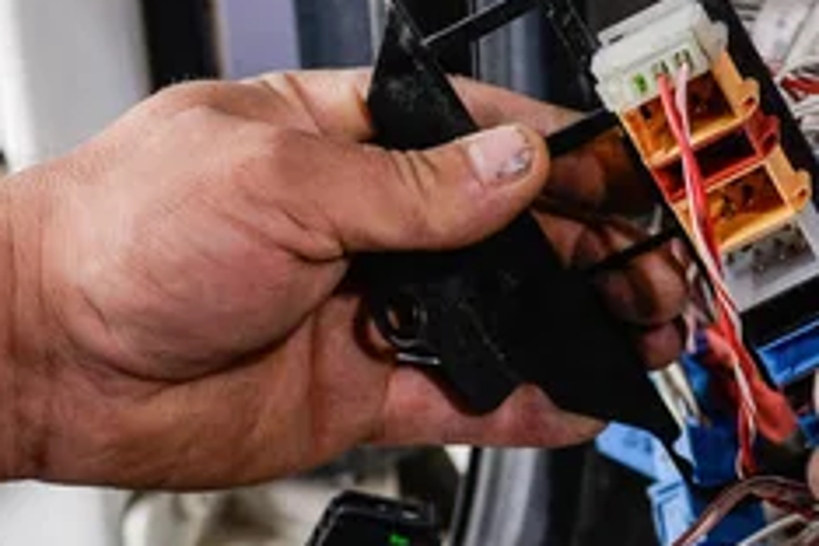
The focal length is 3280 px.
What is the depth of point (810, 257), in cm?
67.8
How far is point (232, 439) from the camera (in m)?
0.744
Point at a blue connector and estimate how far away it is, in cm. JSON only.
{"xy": [817, 341], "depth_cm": 68.4}
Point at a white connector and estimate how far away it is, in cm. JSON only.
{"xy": [656, 50], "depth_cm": 65.3}
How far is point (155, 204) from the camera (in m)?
0.690
